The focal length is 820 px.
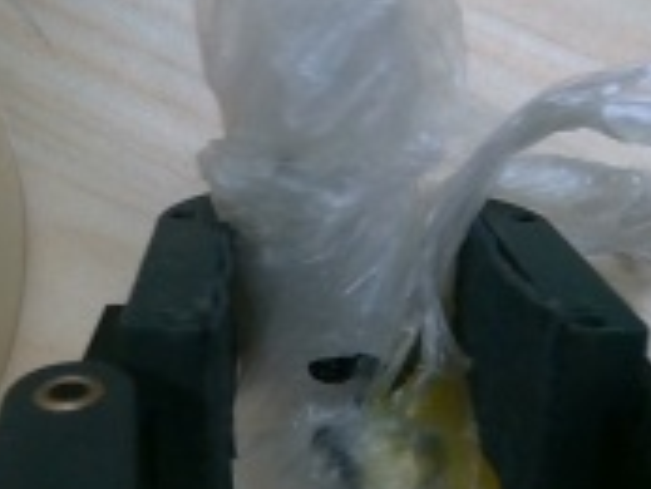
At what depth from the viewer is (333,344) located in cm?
9.4

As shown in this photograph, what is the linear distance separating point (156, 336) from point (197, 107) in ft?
0.26

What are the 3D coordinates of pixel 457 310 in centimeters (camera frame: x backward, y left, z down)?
(-9.7, -1.5, 0.8)

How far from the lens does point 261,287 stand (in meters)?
0.10

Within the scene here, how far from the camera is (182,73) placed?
0.15 meters

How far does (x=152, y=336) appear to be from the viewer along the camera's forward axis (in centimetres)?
7.3

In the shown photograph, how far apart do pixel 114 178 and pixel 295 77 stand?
0.197 feet

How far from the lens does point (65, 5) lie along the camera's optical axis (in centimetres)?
15.4

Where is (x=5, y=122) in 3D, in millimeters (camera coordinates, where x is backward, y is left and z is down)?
(-145, 59, -22)

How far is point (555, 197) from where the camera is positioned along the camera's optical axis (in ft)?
0.37

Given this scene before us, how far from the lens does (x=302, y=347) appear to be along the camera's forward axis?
3.72 inches

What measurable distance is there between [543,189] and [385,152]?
2.8cm

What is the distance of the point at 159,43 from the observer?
5.91 inches

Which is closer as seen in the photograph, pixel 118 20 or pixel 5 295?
pixel 5 295

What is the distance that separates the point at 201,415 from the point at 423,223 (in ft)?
0.12

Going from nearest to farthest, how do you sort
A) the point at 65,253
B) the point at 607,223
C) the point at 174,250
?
the point at 174,250, the point at 607,223, the point at 65,253

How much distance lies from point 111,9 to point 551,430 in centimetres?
11.7

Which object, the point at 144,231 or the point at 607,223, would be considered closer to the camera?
the point at 607,223

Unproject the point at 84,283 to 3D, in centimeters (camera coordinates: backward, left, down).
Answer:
(-13.4, 4.0, 0.6)

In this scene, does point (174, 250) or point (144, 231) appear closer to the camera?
point (174, 250)

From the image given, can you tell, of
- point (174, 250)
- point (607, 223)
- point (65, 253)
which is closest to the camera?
point (174, 250)

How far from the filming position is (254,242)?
0.09 m
